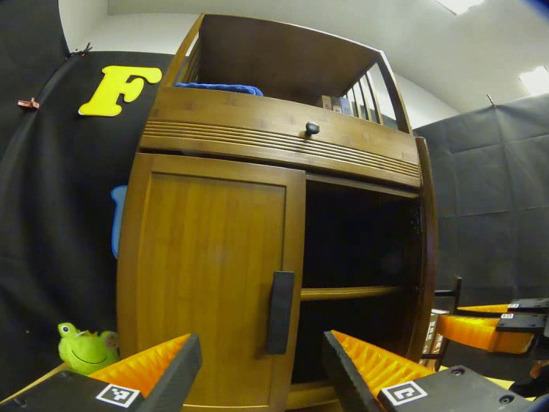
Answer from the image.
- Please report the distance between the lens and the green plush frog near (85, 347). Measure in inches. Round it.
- 13 inches.
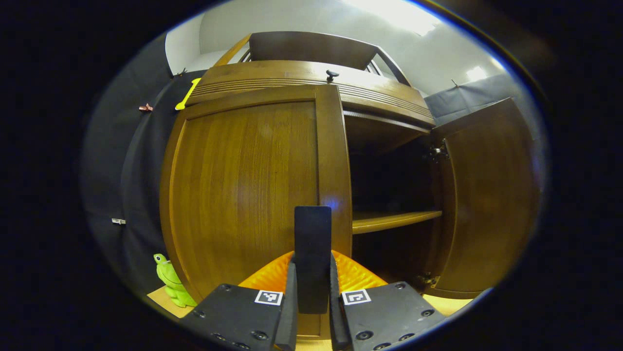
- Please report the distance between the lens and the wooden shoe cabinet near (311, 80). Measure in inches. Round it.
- 10 inches.
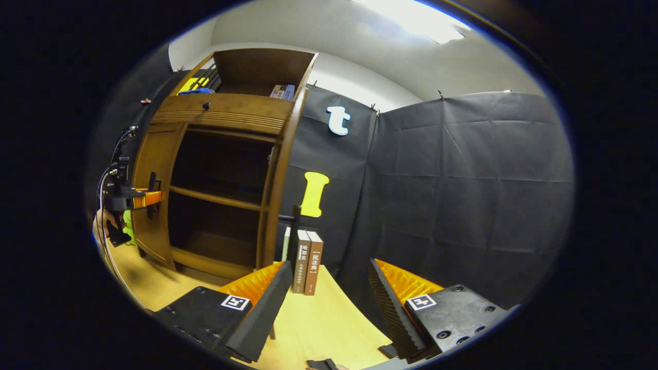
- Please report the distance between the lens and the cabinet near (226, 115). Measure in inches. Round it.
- 15 inches.
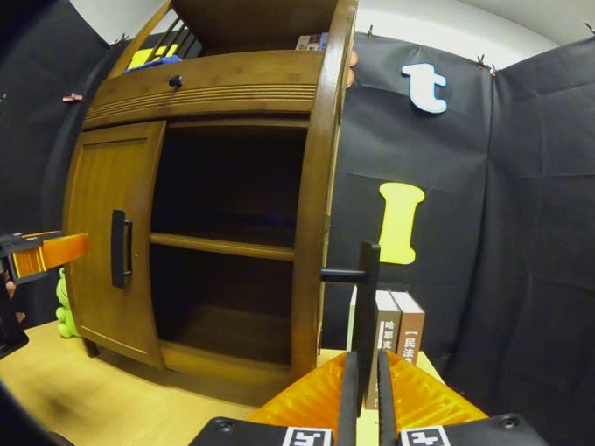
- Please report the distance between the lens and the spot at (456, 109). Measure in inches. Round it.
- 36 inches.
